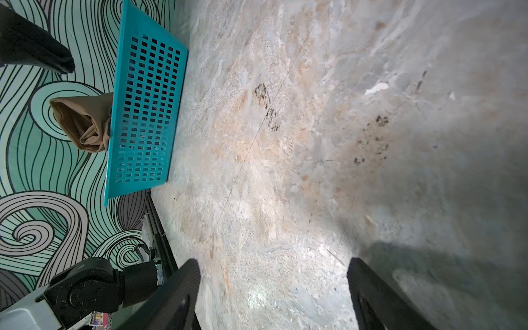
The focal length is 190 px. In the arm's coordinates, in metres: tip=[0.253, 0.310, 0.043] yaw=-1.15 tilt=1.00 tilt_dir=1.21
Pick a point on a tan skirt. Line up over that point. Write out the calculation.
Tan skirt: at (82, 122)
Going straight down, the gripper lands at: (312, 254)
Error right in the picture ≈ -0.365 m
Error up in the picture ≈ 0.150 m
Picture right, in the arm's axes = (cos(yaw), sin(yaw)) = (cos(-1.15), sin(-1.15)) = (0.408, -0.913)
Picture up, in the arm's axes = (-sin(yaw), cos(yaw)) = (0.913, 0.408)
Move = error right × picture right + error up × picture up = -0.365 × (0.408, -0.913) + 0.150 × (0.913, 0.408) = (-0.012, 0.394) m
Target = tip + move = (0.253, 0.310) + (-0.012, 0.394) = (0.241, 0.704) m
Length of the move = √((-0.012)² + 0.394²) = 0.394 m
Lined up to begin with (within 0.02 m)? 0.394 ≥ 0.02, so no
